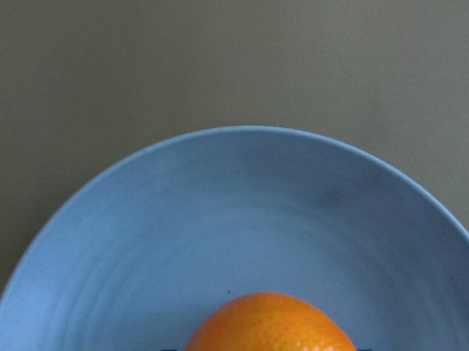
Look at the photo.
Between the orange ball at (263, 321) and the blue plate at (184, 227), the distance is 7 cm.
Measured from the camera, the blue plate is 17 cm away.
